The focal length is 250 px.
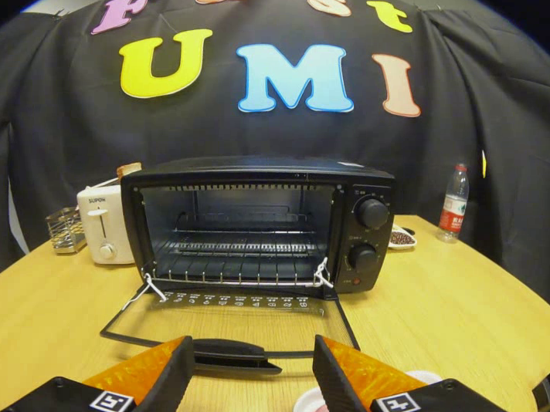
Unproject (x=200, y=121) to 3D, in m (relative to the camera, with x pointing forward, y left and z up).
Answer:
(0.681, 0.215, 0.296)

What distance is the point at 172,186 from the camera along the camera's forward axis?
26.3cm

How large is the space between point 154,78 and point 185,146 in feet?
0.990

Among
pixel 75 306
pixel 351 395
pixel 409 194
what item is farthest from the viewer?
pixel 409 194

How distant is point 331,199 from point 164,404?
0.268 meters

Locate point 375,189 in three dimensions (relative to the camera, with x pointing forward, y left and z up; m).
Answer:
(0.271, -0.116, 0.025)

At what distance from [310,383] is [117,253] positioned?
37.8 centimetres

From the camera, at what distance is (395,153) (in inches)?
30.50

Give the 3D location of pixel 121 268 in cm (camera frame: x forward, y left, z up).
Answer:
(35.6, 26.4, -11.6)

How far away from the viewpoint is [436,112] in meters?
0.736

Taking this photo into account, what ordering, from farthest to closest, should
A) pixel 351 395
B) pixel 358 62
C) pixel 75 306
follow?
pixel 358 62 > pixel 75 306 > pixel 351 395

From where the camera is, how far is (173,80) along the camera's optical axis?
2.083 ft

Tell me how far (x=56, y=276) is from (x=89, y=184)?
479 millimetres

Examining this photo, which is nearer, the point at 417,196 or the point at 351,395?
the point at 351,395

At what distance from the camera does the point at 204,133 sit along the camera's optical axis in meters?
0.691

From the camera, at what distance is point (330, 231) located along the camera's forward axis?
0.955ft

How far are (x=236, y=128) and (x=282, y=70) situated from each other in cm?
26.9

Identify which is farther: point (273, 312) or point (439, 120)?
point (439, 120)

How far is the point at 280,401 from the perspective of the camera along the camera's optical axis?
0.484 ft

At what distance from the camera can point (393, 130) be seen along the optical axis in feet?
2.472

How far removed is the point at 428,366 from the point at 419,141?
33.33 inches

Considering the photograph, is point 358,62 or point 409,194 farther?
point 409,194

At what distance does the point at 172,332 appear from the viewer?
226 millimetres
